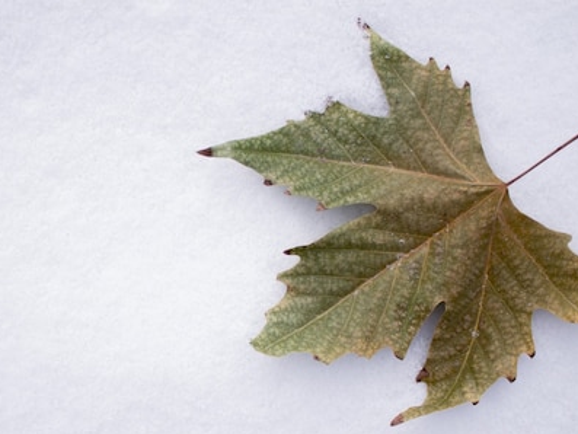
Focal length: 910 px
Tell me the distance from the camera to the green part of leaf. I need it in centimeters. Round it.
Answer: Around 39 centimetres
